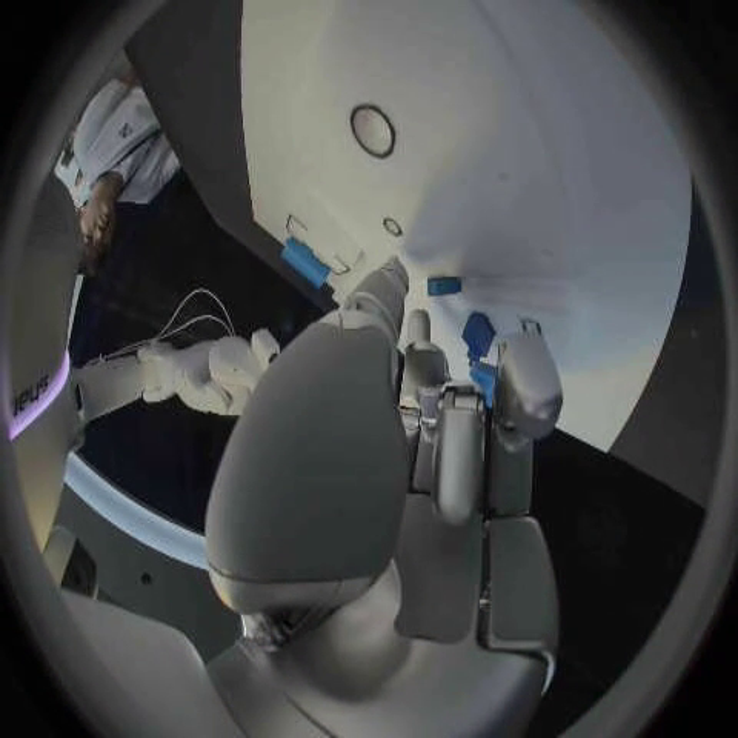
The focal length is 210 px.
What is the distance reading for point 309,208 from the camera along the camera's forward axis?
0.455 ft

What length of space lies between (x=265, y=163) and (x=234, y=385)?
24.3 cm

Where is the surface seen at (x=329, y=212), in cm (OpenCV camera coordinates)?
(-3.2, -9.5, 13.9)

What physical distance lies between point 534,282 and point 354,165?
0.324 feet

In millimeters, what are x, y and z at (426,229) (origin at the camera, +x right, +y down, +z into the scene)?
(28, -58, 97)

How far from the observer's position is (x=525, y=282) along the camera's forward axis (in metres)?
0.08

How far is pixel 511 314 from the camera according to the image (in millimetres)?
106

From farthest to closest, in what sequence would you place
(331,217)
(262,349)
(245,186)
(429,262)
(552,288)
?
(262,349) → (245,186) → (331,217) → (429,262) → (552,288)

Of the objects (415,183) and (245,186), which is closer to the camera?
(415,183)

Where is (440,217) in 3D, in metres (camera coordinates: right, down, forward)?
(0.032, -0.057, 0.084)

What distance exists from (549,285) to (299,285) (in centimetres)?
54.5

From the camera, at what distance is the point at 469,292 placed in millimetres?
119

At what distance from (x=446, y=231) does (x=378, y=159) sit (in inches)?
1.65

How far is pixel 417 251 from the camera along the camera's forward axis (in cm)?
11.7

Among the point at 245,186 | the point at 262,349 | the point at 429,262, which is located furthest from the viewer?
the point at 262,349

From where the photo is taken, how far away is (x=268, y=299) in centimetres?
55.7

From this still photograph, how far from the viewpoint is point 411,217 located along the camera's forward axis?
9.6cm

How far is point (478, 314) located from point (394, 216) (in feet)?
0.24

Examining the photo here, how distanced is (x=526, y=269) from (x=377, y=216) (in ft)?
0.28

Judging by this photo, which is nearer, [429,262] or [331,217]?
[429,262]

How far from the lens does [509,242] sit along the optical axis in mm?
70

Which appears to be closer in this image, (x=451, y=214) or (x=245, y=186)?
(x=451, y=214)

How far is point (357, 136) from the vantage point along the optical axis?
69mm
